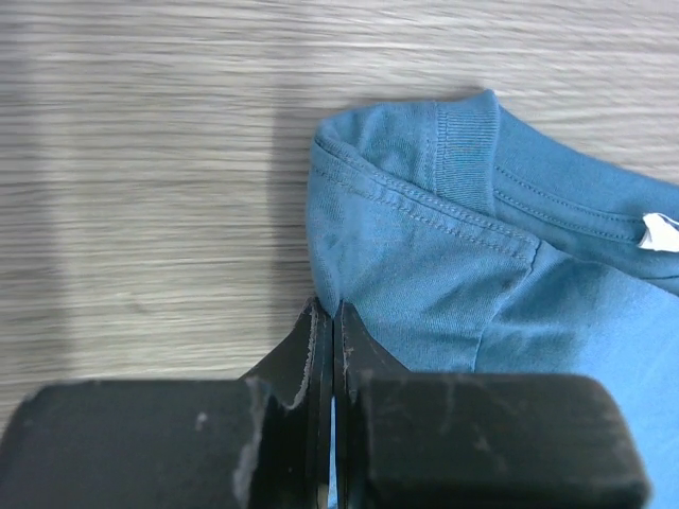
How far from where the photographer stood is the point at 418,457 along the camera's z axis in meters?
0.030

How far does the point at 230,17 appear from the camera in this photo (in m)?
0.124

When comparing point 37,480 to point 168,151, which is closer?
point 37,480

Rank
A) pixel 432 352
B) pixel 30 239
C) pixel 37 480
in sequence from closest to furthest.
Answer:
1. pixel 37 480
2. pixel 30 239
3. pixel 432 352

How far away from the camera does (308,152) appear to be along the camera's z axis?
0.138 meters

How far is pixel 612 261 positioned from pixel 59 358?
20.8 cm

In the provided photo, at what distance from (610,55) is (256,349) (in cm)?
16.6

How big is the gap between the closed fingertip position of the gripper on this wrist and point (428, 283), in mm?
36

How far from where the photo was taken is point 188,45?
12.4 centimetres

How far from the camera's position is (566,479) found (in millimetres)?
29

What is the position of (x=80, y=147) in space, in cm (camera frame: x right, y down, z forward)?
(-8.0, -3.3, 12.6)

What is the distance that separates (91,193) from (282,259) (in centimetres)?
6.4

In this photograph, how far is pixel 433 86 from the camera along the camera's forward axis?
0.459 feet

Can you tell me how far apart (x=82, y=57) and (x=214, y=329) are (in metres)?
0.094

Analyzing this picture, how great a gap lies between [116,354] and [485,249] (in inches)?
5.37

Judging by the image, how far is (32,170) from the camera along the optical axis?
4.95 inches

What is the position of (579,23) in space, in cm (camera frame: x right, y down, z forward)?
(8.3, -8.1, 14.3)

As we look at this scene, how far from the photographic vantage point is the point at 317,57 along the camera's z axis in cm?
13.1

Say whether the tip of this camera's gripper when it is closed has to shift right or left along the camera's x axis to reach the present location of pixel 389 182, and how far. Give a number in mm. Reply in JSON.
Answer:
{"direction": "right", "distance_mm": 20}

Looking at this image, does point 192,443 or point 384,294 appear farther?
point 384,294

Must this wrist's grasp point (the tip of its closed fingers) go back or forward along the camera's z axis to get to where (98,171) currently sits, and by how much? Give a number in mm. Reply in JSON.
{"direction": "back", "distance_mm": 20}

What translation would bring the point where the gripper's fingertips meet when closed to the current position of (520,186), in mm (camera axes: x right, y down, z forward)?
(69, -44, 2)

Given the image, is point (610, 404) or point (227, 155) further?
point (227, 155)

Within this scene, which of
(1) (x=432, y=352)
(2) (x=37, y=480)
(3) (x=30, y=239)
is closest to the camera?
(2) (x=37, y=480)

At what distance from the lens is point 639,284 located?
0.157 metres

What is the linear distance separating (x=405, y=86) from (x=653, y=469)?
20.6 centimetres

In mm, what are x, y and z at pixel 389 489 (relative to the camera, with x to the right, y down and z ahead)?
(4, 17, 30)
